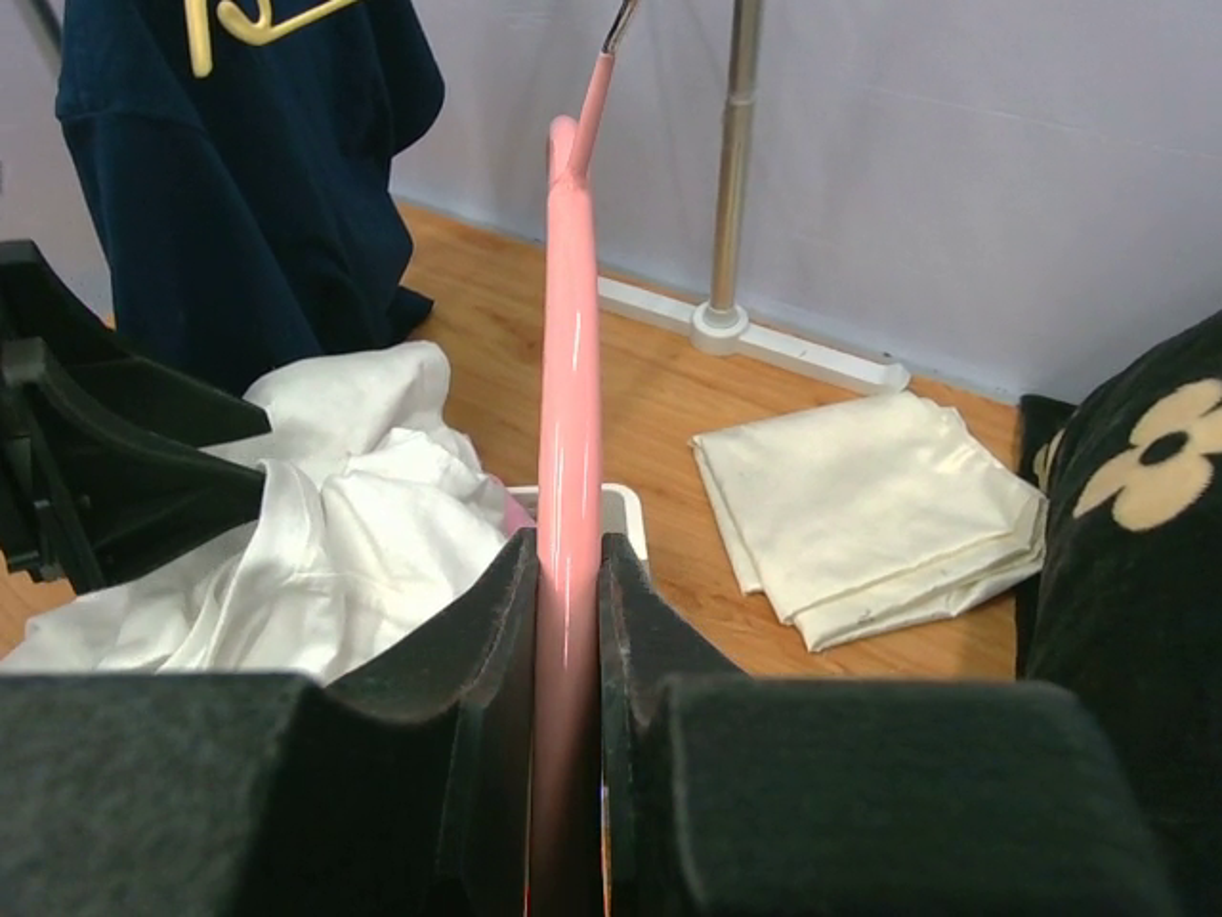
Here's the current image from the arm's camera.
1. whats closer to the camera the navy t-shirt or the cream cloth @ <863, 511>
navy t-shirt
2. The cream cloth @ <863, 511>: how wide in cm? A rough figure will do. Leave out the unit.
24
